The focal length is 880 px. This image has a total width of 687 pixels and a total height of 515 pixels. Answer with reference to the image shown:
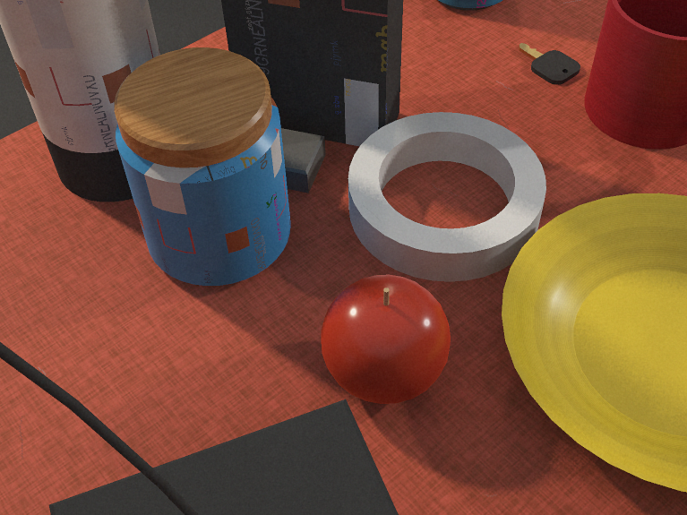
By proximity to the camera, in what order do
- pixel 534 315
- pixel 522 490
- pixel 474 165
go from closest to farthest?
pixel 522 490
pixel 534 315
pixel 474 165

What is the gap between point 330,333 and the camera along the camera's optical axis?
40.5 cm

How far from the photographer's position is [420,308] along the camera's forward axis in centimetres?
40.0

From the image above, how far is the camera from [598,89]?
53.6 centimetres

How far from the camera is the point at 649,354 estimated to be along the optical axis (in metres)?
0.440

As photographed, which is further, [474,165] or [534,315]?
[474,165]

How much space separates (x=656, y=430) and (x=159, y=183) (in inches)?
10.24

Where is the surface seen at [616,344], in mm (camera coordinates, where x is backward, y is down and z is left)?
(-444, 44, -137)

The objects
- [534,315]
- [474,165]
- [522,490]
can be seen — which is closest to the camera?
[522,490]

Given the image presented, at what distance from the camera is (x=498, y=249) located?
1.524ft

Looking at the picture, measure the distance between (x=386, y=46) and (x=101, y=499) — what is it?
0.283m

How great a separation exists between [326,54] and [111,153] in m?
0.133

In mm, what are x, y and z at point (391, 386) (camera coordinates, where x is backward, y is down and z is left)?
(-396, 58, -22)

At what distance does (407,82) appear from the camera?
0.583 m

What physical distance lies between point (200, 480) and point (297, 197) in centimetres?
23.1

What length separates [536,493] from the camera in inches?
15.72

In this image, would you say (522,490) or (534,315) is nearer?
(522,490)

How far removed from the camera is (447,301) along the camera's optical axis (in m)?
0.469

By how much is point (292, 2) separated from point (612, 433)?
0.275 meters

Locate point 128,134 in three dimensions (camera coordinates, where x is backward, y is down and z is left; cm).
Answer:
(-40.7, -5.7, 9.9)

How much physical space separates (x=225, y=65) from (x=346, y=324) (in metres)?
0.143

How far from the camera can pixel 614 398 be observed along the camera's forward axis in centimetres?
42.5
